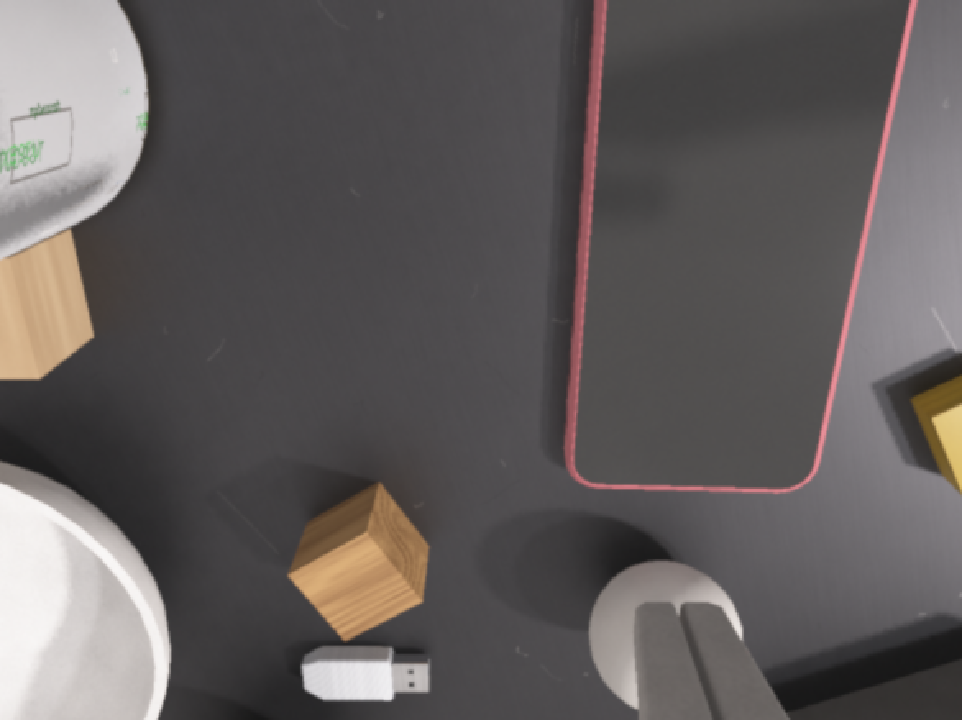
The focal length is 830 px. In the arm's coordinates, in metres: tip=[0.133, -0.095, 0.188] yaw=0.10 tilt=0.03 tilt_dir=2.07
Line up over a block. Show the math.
Block: at (361, 563)
Going straight down, the gripper lands at: (589, 336)
Gap right in the picture ≈ -0.060 m
Gap up in the picture ≈ -0.059 m
Picture right, in the arm's axes = (cos(yaw), sin(yaw)) = (cos(0.10), sin(0.10)) = (0.995, 0.100)
Picture up, in the arm's axes = (-sin(yaw), cos(yaw)) = (-0.100, 0.995)
Move = gap right * picture right + gap up * picture up = -0.060 * (0.995, 0.100) + (-0.059) * (-0.100, 0.995) = (-0.054, -0.065) m
New position = tip + move = (0.133, -0.095) + (-0.054, -0.065) = (0.079, -0.160) m
Length of the move = sqrt((-0.054)^2 + (-0.065)^2) = 0.085 m
Already lined up (within 0.02 m)? 0.085 >= 0.02, so no
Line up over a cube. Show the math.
Cube: at (15, 315)
Going straight down, the gripper lands at: (589, 336)
Gap right in the picture ≈ -0.138 m
Gap up in the picture ≈ 0.012 m
Picture right, in the arm's axes = (cos(yaw), sin(yaw)) = (cos(0.10), sin(0.10)) = (0.995, 0.100)
Picture up, in the arm's axes = (-sin(yaw), cos(yaw)) = (-0.100, 0.995)
Move = gap right * picture right + gap up * picture up = -0.138 * (0.995, 0.100) + 0.012 * (-0.100, 0.995) = (-0.139, -0.002) m
New position = tip + move = (0.133, -0.095) + (-0.139, -0.002) = (-0.006, -0.097) m
Length of the move = sqrt((-0.139)^2 + (-0.002)^2) = 0.139 m
Already lined up (within 0.02 m)? 0.139 >= 0.02, so no
